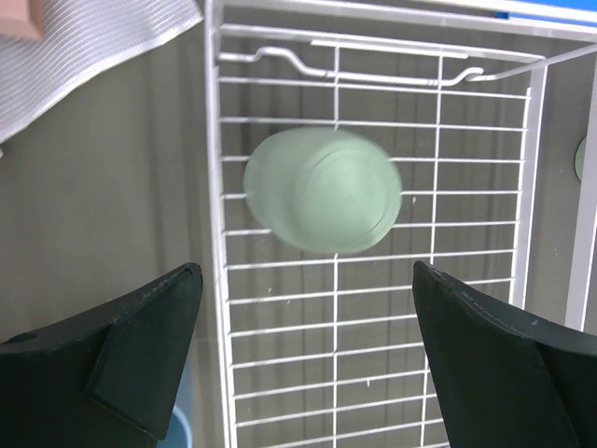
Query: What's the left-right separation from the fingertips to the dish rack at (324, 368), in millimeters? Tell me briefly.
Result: Best guess: 19 millimetres to the right.
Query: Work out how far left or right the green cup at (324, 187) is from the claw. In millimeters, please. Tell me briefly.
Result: 8 millimetres to the right, more or less.
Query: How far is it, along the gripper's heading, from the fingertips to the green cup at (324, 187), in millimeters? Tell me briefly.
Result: Still 33 millimetres.
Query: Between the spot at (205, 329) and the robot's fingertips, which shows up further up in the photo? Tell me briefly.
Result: In the photo, the robot's fingertips appear further up.
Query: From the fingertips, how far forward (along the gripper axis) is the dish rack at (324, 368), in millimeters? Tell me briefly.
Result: Looks like 37 millimetres.
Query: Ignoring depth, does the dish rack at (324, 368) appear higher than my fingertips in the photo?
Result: No.
